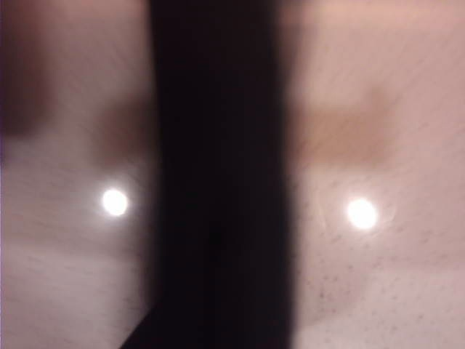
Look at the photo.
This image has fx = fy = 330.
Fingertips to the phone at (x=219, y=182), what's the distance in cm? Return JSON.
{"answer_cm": 3.6}
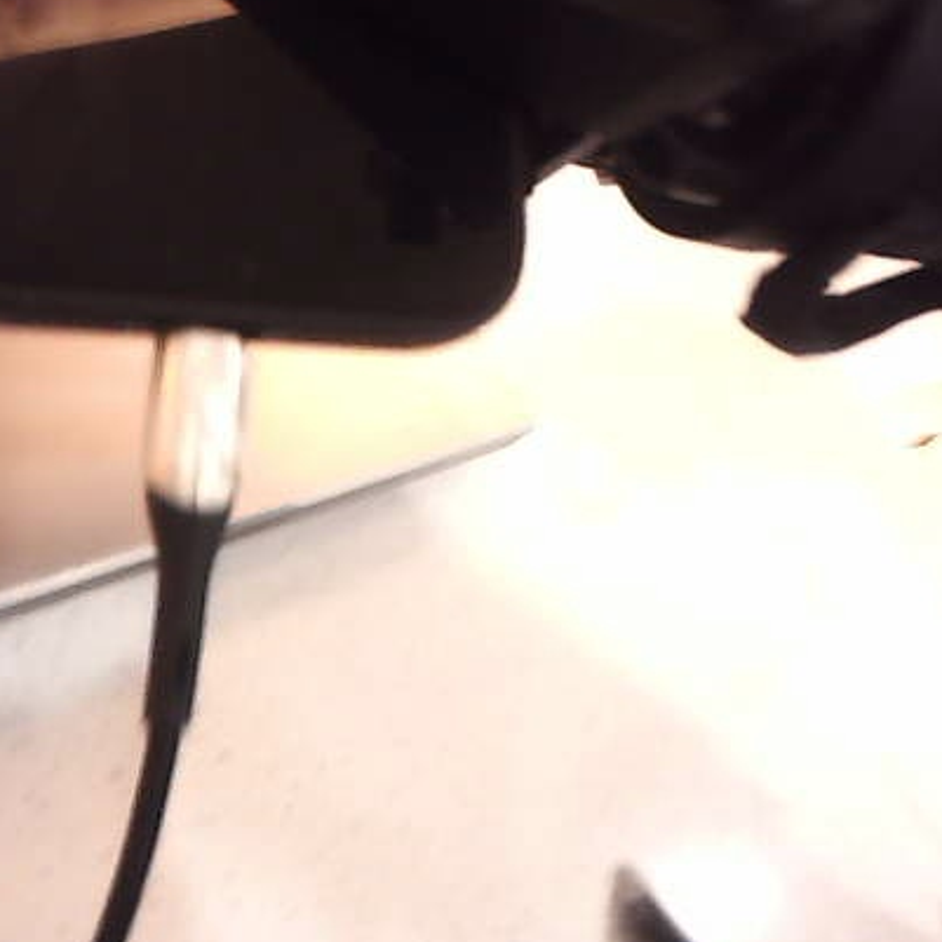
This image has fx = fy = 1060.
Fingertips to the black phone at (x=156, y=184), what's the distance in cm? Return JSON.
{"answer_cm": 7.1}
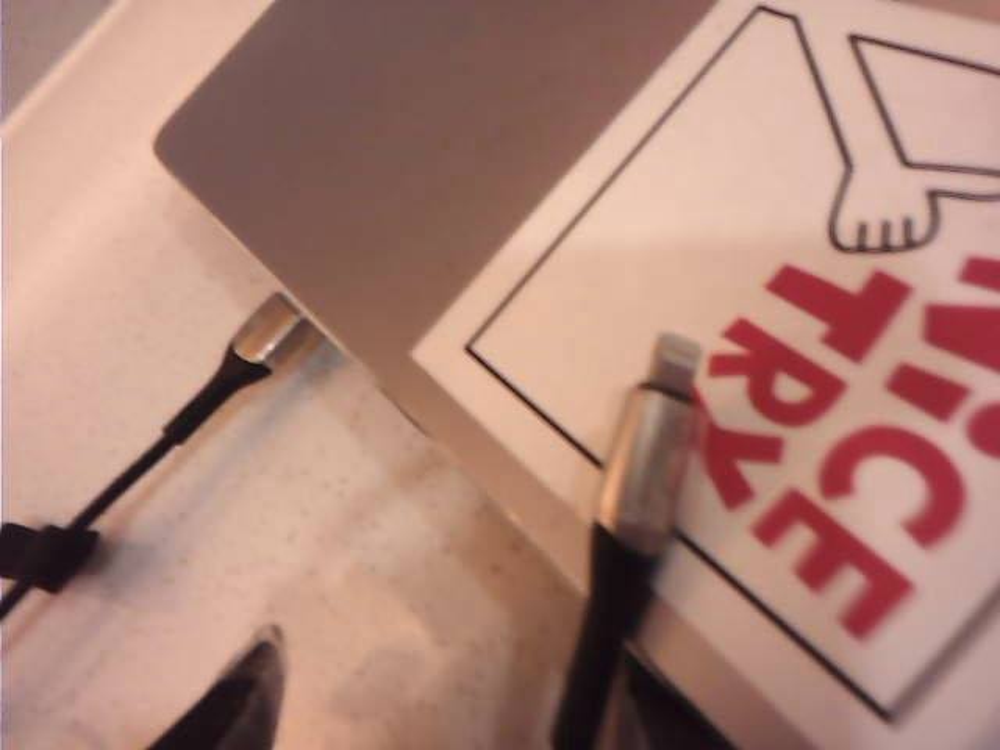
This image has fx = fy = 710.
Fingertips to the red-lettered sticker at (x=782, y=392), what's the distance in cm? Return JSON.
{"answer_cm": 5.8}
